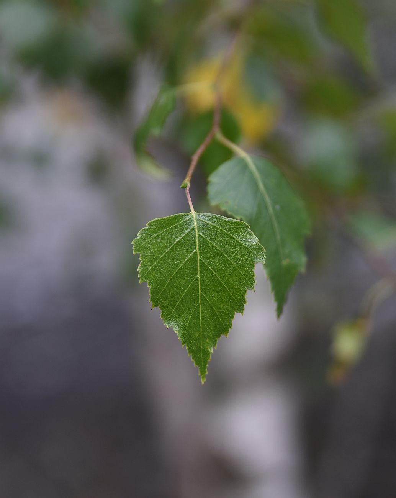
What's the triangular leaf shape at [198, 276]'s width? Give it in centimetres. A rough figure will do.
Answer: 3 centimetres
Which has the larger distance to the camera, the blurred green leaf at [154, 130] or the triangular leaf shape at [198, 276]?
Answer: the blurred green leaf
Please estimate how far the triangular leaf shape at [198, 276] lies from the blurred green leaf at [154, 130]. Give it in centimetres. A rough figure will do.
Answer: 7 centimetres
